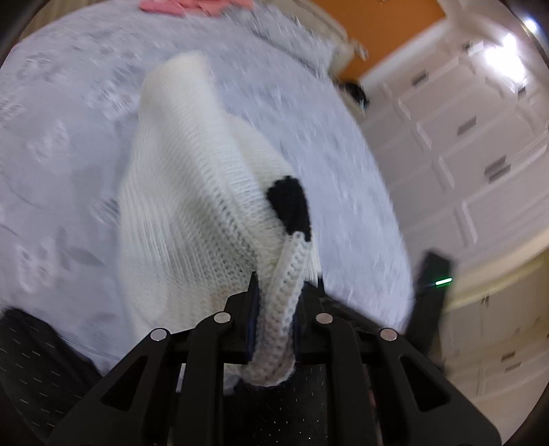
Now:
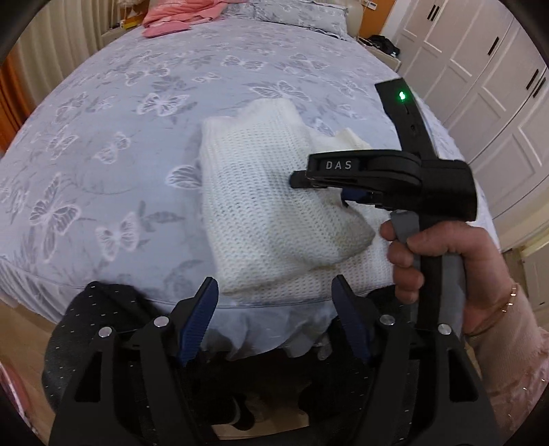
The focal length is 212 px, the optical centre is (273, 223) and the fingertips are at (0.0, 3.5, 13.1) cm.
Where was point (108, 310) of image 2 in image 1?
[28, 349]
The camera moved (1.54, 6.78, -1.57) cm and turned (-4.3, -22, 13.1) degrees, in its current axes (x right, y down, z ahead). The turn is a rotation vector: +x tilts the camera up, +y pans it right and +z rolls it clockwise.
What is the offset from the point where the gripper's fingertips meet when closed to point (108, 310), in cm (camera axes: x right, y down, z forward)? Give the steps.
Same point in image 1: (28, 349)
Lens distortion: too large to triangulate
Estimated depth ≈ 16.4 cm
Right of the camera ≈ -18.0 cm
Down from the camera ≈ 9.5 cm
From the fingertips = (right, down, depth) − fingertips = (-18.0, 9.5, 16.4) − (0.0, 3.5, 13.1) = (-18.0, 6.0, 3.3) cm
Would closing now pinch that exact spot? no
